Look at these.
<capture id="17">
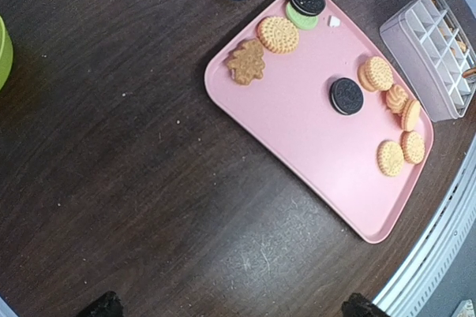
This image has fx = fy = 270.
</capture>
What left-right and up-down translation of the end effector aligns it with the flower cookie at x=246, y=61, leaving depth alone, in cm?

right by 1.3, up by 8.7

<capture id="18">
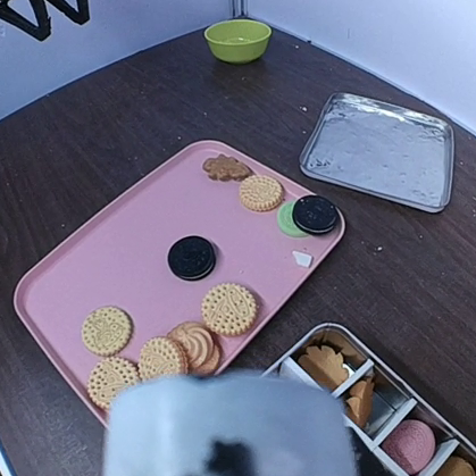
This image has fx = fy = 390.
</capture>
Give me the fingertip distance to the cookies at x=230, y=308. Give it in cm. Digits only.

23.4

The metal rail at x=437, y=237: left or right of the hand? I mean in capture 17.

right

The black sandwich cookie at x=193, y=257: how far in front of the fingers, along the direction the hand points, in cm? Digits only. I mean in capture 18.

26.4

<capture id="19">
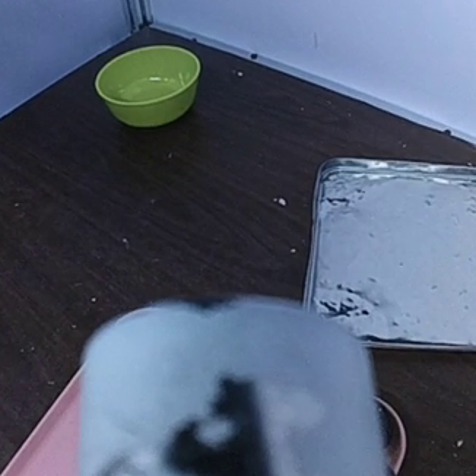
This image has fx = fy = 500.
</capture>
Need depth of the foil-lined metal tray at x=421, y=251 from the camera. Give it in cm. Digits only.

38.8

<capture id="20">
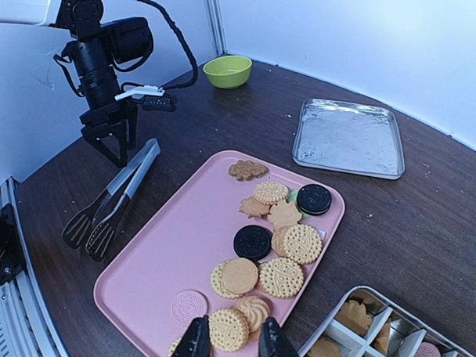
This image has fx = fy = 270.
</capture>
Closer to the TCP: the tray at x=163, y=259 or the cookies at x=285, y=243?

cookies

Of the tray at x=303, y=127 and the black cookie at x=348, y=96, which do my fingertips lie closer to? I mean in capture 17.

tray

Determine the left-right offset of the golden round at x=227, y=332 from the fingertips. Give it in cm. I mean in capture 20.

left by 0.4

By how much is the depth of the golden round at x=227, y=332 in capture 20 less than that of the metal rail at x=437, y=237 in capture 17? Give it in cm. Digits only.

11.7

